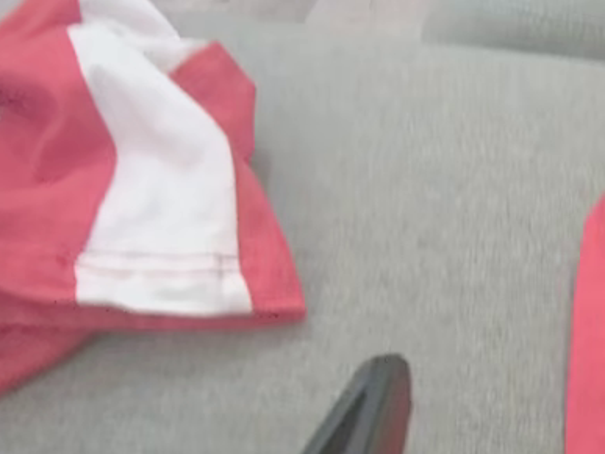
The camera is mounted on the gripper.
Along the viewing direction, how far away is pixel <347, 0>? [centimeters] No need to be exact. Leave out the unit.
152
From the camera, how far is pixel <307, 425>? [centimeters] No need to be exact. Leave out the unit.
21
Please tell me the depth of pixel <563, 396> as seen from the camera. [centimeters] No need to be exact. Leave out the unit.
21
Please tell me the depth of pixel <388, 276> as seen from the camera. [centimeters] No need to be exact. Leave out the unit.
26
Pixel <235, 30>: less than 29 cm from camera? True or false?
False.
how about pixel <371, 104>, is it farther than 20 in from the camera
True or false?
False.
